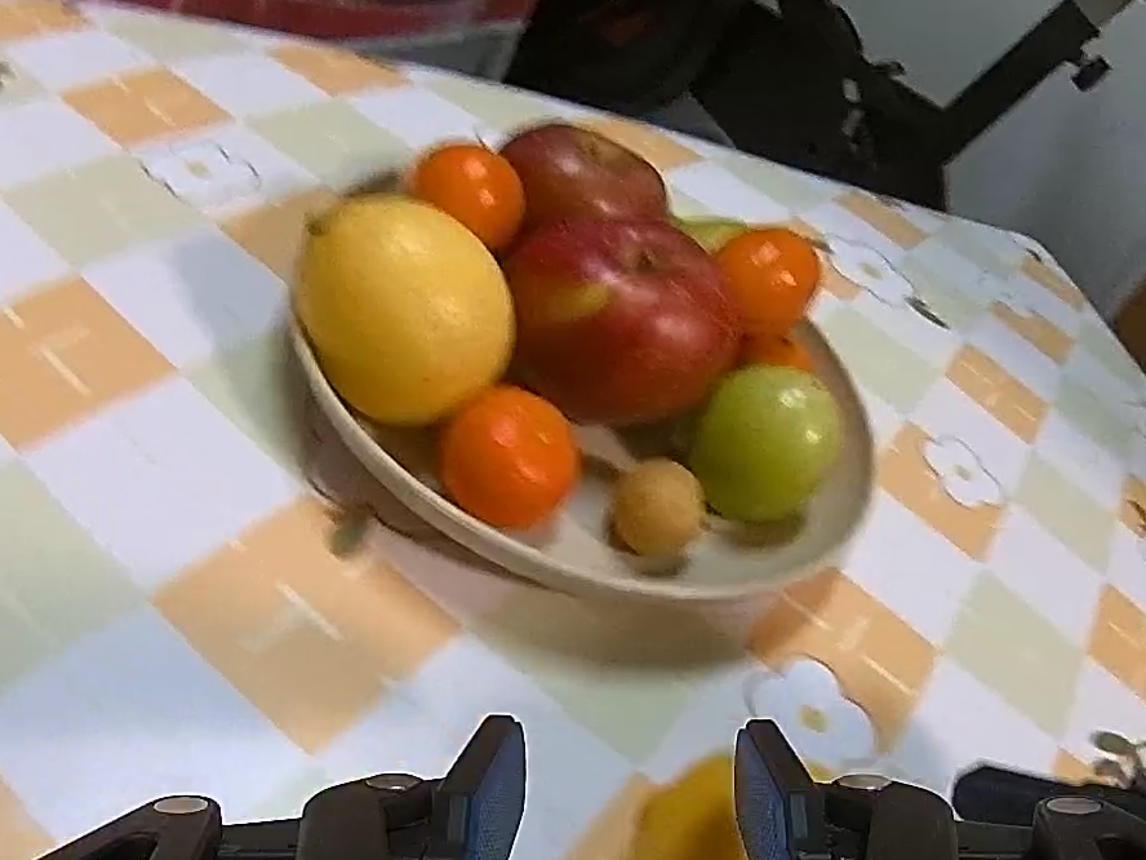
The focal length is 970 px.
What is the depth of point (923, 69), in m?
1.334
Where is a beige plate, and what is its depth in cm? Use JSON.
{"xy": [826, 528], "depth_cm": 29.1}
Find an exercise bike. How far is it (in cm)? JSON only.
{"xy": [647, 16], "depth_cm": 125.4}
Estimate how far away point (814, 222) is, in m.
0.489
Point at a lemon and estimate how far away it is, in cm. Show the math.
Position in the image: (403, 306)
Edges: (317, 359), (486, 249)
Size in pixels = √((486 − 317)² + (359 − 249)²) = 202 px
Real size ≈ 5.2 cm
Distance from the camera = focal length × real size / size in pixels = 970 × 5.2 / 202 = 25.0 cm
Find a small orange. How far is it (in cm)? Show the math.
Position in the image: (511, 459)
Edges: (460, 409), (558, 507)
Size in pixels = √((558 − 460)² + (507 − 409)²) = 139 px
Real size ≈ 3.5 cm
Distance from the camera = focal length × real size / size in pixels = 970 × 3.5 / 139 = 24.4 cm
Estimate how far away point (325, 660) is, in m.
0.215
